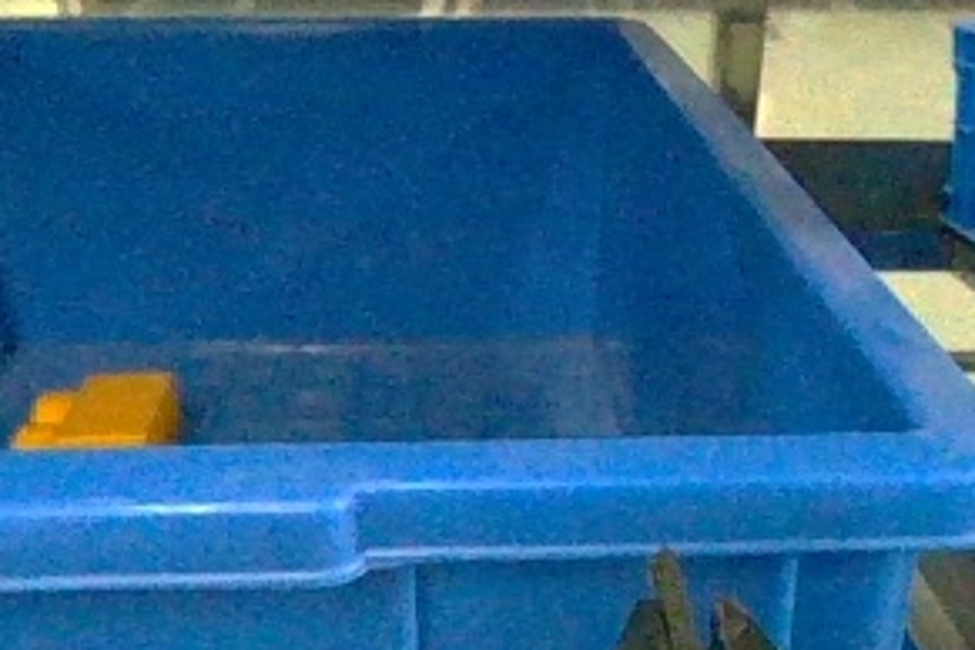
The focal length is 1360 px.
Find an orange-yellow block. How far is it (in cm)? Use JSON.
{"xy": [95, 410], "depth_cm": 55.6}
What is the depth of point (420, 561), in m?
0.221
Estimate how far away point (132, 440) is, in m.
0.534
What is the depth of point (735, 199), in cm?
38.7
